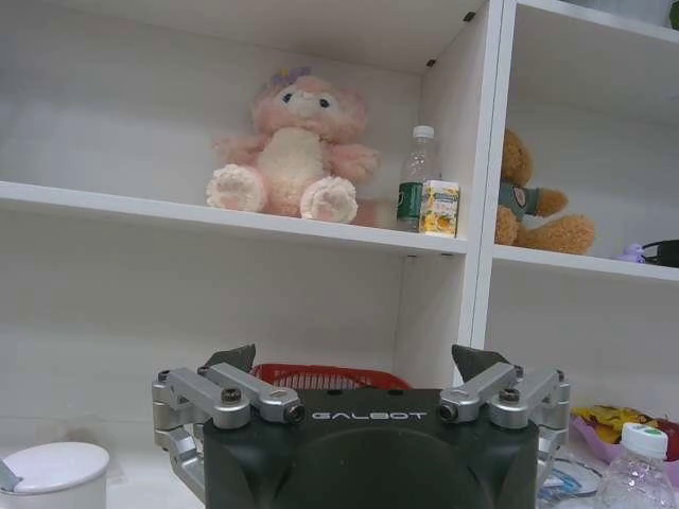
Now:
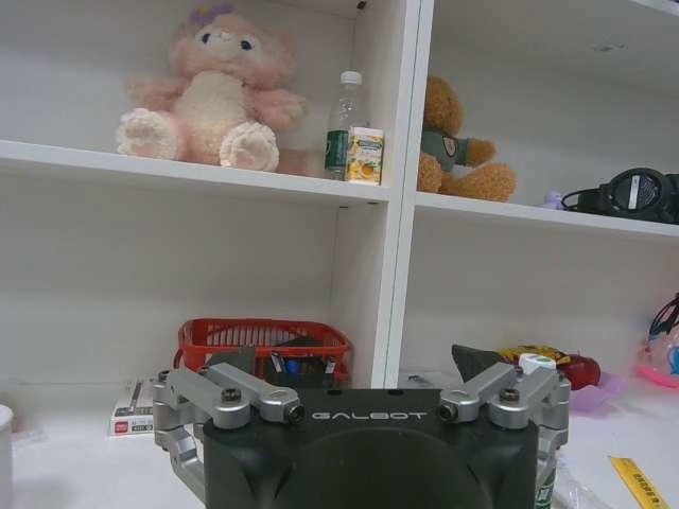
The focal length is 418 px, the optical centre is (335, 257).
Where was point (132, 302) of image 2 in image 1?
[203, 345]
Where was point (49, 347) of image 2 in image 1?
[125, 385]
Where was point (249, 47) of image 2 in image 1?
[327, 105]
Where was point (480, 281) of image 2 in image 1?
[550, 334]
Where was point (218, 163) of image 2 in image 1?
[297, 215]
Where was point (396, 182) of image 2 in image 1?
[473, 235]
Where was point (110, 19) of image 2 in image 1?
[200, 82]
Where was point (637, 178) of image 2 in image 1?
out of view
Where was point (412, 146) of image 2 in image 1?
[489, 199]
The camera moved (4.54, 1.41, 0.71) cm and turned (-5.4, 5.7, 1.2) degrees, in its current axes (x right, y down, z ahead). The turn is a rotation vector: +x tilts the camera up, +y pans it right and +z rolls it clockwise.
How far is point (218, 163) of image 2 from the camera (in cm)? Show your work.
In image 1: (297, 215)
Lens distortion: small
Corrected for the turn = (297, 215) rotated by (5.4, -5.7, -1.2) degrees = (252, 175)
Shift in x = 252 - 218 = 34 px
Pixels from centre = 252 - 335 = -83 px
Depth = (focal length * move right - pixels from centre * move ahead) / shift = (418 * 4.54 - (-83) * 0.71) / 34 = (1897.72 - (-58.93)) / 34 = 1956.65 / 34 = 57.5 cm
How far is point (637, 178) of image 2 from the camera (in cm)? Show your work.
In image 1: out of view, so can't triangulate
Depth by eye ~ 72.3 cm
